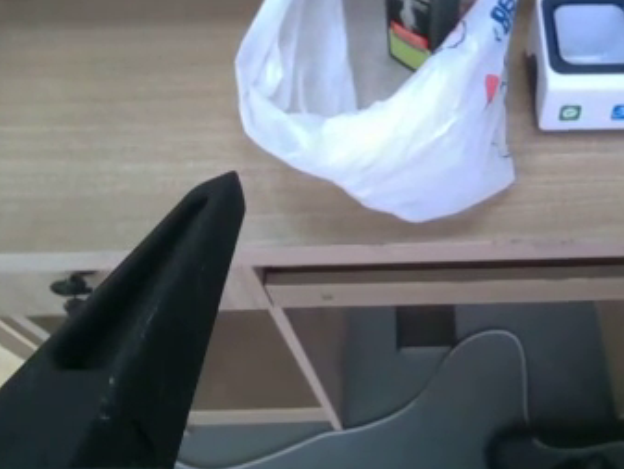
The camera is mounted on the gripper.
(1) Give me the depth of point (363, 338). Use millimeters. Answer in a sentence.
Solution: The camera is separated from point (363, 338) by 1192 mm.
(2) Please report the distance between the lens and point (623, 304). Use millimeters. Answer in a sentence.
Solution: In camera coordinates, point (623, 304) has a depth of 981 mm.
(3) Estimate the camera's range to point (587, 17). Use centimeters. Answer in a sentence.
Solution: Relative to the camera, point (587, 17) sits at a depth of 49.3 cm.
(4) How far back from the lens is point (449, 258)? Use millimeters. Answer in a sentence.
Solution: Looking through the camera, point (449, 258) is about 478 mm away.
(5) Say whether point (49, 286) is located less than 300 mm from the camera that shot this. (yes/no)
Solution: No
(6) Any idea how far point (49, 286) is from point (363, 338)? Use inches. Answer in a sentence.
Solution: Point (49, 286) and point (363, 338) are 27.8 in apart.
